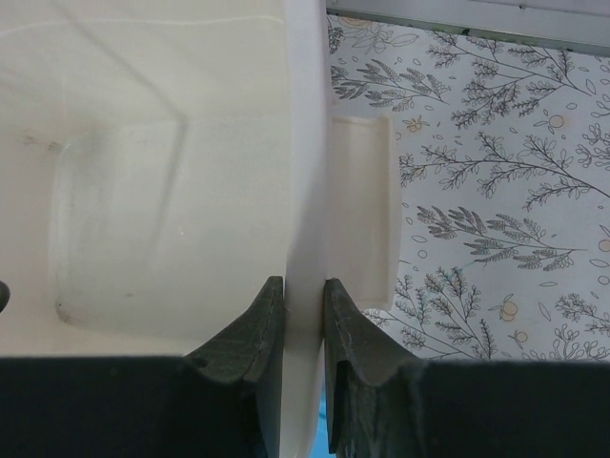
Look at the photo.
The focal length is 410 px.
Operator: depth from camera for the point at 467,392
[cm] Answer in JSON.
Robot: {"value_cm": 3.2}
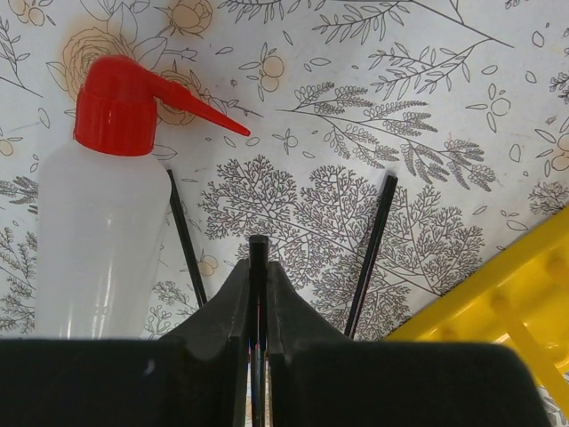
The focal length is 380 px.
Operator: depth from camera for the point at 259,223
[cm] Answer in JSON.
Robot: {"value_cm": 21.4}
